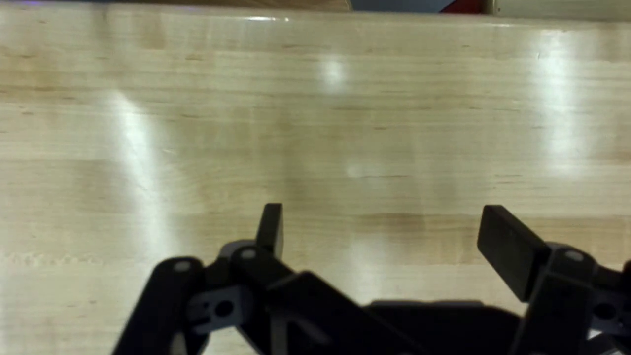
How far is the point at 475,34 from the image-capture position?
177mm

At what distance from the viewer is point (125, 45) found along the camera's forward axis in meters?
0.17

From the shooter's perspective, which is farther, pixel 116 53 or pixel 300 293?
pixel 116 53

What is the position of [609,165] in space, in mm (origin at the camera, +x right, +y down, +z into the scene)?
(150, -6, 186)

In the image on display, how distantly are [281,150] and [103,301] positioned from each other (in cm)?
11.8

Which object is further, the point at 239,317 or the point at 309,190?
the point at 309,190

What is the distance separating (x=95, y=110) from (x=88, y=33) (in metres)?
0.04

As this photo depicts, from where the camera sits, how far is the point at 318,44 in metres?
0.17

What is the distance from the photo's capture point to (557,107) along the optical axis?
0.18 m

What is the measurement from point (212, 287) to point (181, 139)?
0.09 meters

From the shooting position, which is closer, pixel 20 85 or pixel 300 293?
pixel 300 293

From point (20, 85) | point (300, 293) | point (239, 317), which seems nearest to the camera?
point (300, 293)

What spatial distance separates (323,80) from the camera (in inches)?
6.92

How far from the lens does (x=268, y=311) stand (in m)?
0.10

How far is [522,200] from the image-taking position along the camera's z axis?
0.610 feet

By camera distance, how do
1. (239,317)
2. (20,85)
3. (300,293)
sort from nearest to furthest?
1. (300,293)
2. (239,317)
3. (20,85)

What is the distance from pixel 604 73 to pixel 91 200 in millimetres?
262

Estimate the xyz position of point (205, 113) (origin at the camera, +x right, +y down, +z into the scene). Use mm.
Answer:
(-54, -31, 175)

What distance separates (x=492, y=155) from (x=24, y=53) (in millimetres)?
230

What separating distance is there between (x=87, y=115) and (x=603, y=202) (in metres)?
0.26

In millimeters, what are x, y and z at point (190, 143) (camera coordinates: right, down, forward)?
(-61, -17, 176)

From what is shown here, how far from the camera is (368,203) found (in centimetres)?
18.3

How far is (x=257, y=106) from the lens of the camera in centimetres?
17.6
